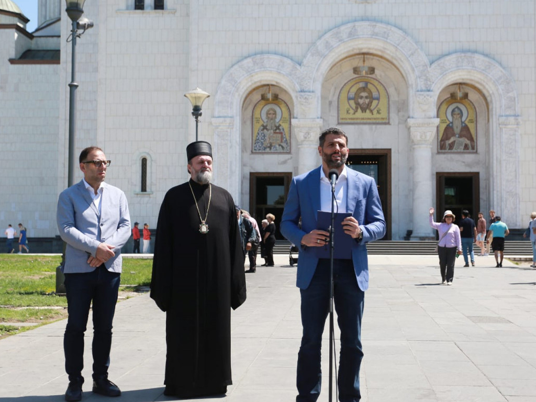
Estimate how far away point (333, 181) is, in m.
4.779
